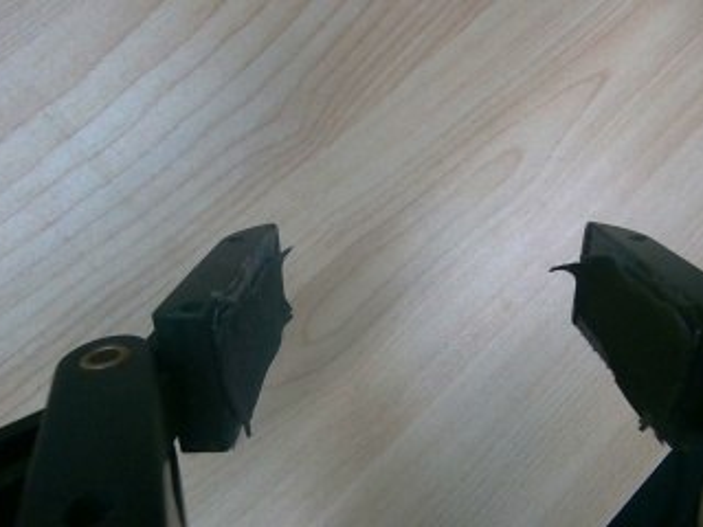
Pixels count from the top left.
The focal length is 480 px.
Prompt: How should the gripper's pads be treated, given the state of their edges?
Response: Avoid dragging or scraping them against things, since their edges are already ragged and could peel further.

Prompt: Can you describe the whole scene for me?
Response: The camera looks down at a pale surface with a flowing wood-grain pattern. Two dark gripper jaws with ragged-edged pads reach in from the lower left and the right, held apart. Nothing is between them.

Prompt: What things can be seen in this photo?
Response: A light wood-grain surface and the two dark jaws of a gripper are in view.

Prompt: How far away does the point at (640, 361) sit from the point where this was shot? No need to be exact. Write numbers in words.
Response: Eighty millimetres

Prompt: Depth estimate for the counter seen at (425, 143), please. No need to be exact. Write numbers in words.
Response: One hundred seventy millimetres

